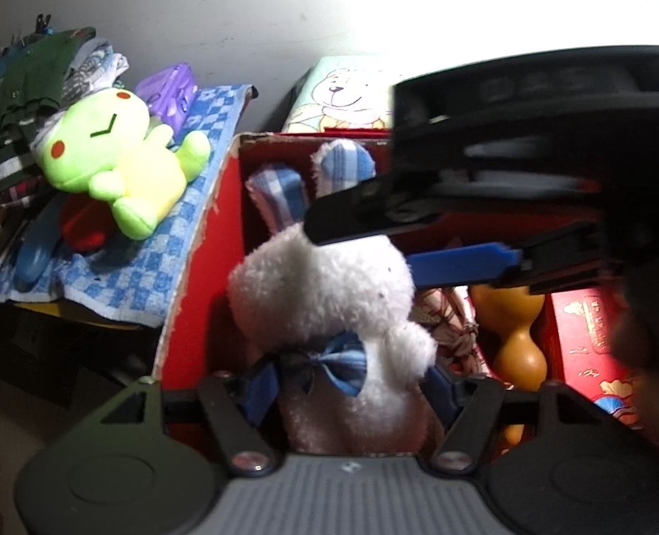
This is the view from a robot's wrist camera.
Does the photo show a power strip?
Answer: no
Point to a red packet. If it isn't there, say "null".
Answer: [581, 338]
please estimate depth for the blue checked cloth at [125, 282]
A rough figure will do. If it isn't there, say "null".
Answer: In camera coordinates, the blue checked cloth at [125, 282] has a depth of 31 cm.
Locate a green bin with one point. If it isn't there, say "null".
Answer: null
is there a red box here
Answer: yes
